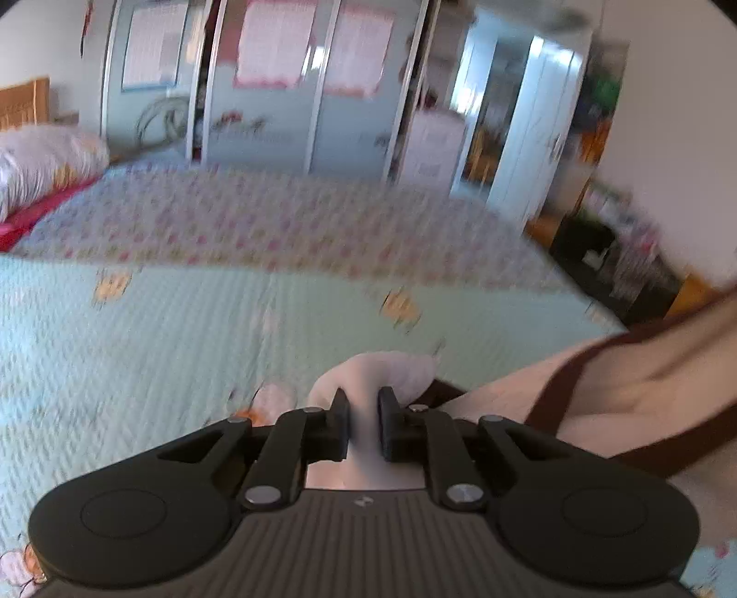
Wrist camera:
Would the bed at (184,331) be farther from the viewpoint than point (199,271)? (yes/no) No.
